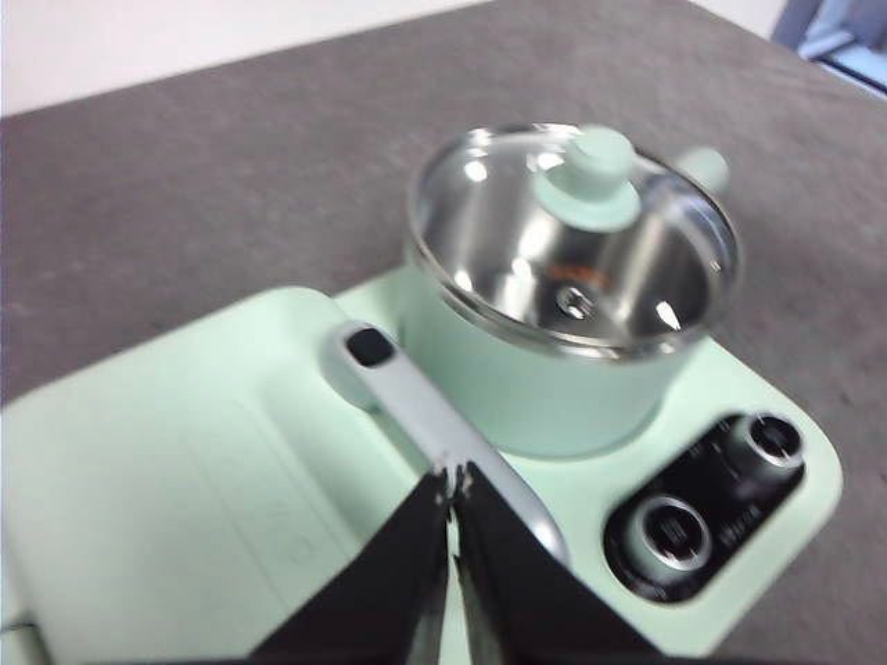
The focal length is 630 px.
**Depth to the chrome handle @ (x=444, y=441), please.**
~9.4 in

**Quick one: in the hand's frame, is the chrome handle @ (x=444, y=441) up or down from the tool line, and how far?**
Down: 2.0 in

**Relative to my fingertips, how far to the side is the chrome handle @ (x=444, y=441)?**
Left: 0.2 in

